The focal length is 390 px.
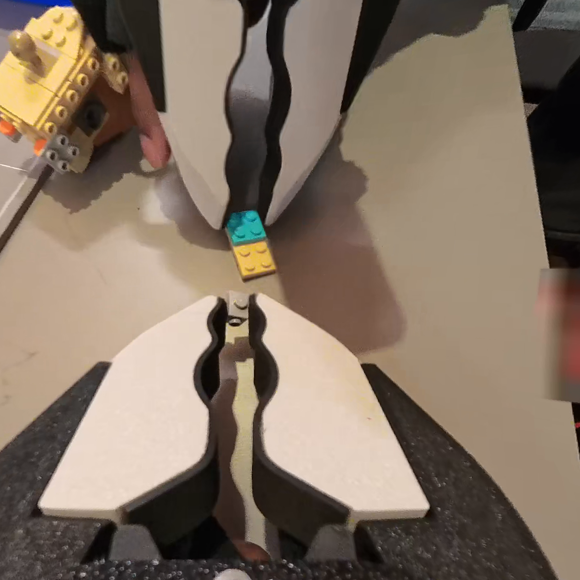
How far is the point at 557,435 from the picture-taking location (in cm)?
16.2

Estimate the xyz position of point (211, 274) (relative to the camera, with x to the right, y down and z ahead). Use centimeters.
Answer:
(-3.8, -0.6, 17.9)

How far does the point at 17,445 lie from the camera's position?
6.4 cm

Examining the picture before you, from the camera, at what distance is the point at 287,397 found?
0.272ft

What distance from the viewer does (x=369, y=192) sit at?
0.211 m

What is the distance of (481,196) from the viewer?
21.7cm

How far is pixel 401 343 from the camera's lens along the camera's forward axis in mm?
173

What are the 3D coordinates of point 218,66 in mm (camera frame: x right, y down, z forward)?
(-26, -74, 138)

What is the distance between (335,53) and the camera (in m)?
0.149

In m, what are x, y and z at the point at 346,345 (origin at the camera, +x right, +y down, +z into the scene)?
(0.023, 0.026, 0.170)

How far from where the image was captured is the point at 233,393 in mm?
153

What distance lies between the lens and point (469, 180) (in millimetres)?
222
